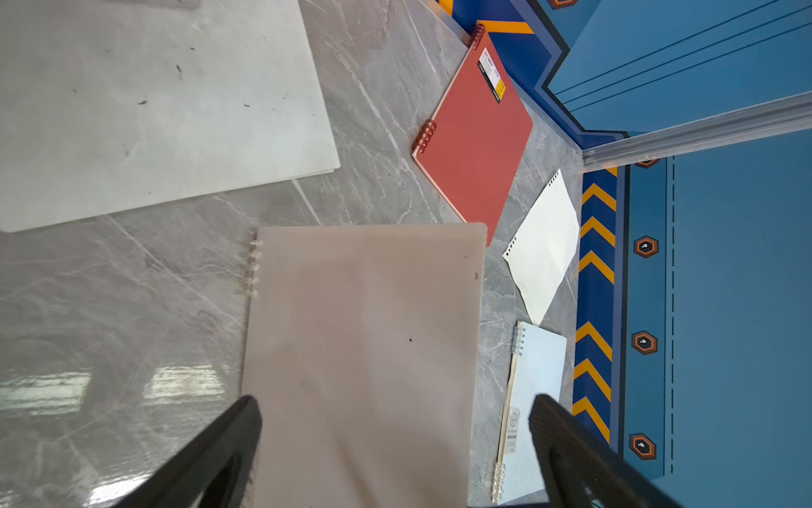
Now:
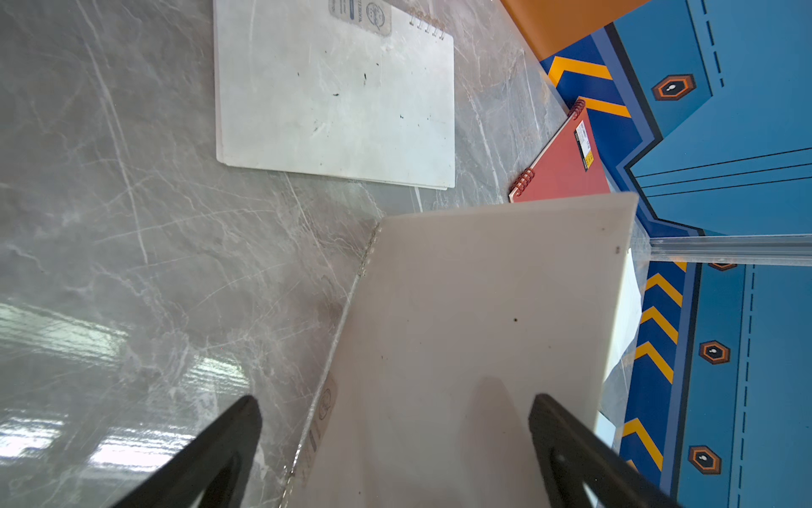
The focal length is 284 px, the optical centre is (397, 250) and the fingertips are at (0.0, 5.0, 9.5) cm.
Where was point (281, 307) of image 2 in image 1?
[153, 360]
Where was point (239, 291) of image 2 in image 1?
[89, 363]
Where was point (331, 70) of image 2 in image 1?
[124, 72]
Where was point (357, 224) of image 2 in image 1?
[228, 242]
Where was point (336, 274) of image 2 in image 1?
[215, 304]
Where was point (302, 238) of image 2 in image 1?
[156, 280]
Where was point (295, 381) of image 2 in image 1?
[198, 425]
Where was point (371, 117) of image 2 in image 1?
[204, 117]
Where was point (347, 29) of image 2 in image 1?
[131, 13]
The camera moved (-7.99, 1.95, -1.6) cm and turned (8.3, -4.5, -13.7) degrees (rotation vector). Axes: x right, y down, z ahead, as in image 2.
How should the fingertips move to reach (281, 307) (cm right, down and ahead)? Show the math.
Same point in image 1: (153, 360)
Lens distortion: small
Corrected for the turn = (153, 360) rotated by (-8.3, 4.5, 13.7) degrees = (155, 341)
Shift in x = 155 - 281 = -126 px
Pixels from centre = 155 - 397 = -242 px
Depth = (focal length × move right - pixels from centre × move ahead) / shift = (284 × (-7.99) - (-242) × (-1.6)) / (-126) = (-2269.16 - 387.2) / (-126) = -2656.36 / (-126) = 21.1 cm
Right of the camera ≈ -8.6 cm
Down from the camera ≈ 4.0 cm
From the fingertips = (right, down, depth) - fingertips = (-8.6, 4.0, 21.1) - (0.0, 5.0, 9.5) = (-8.6, -1.0, 11.6) cm
Would closing now pinch that exact spot? no
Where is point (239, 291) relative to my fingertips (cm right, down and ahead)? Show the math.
Same point in image 1: (89, 363)
Lens distortion: small
Corrected for the turn = (89, 363) rotated by (-8.3, 4.5, 13.7) degrees = (99, 328)
Shift in x = 99 - 239 = -140 px
Pixels from centre = 99 - 397 = -298 px
Depth = (focal length × move right - pixels from centre × move ahead) / shift = (284 × (-7.99) - (-298) × (-1.6)) / (-140) = (-2269.16 - 476.8) / (-140) = -2745.96 / (-140) = 19.6 cm
Right of the camera = (x - centre x) × depth / focal length = (239 - 397) × 19.6 / 284 = -10.9 cm
Down from the camera = (y - centre y) × depth / focal length = (291 - 250) × 19.6 / 284 = 2.8 cm
From the fingertips = (right, down, depth) - fingertips = (-10.9, 2.8, 19.6) - (0.0, 5.0, 9.5) = (-10.9, -2.2, 10.1) cm
Would closing now pinch that exact spot? no
